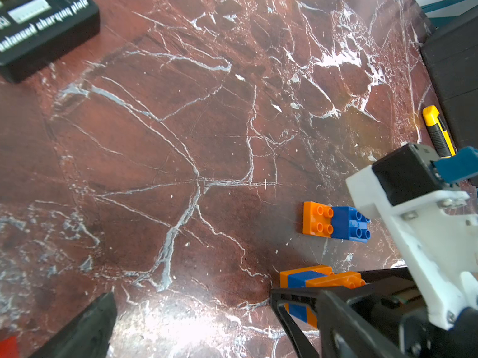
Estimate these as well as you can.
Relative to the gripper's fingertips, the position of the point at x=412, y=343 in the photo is lower.
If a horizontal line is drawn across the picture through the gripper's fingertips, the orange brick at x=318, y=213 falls above it.
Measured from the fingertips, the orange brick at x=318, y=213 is 15.8 cm away.
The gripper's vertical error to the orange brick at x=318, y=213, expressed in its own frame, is 3.3 cm down.
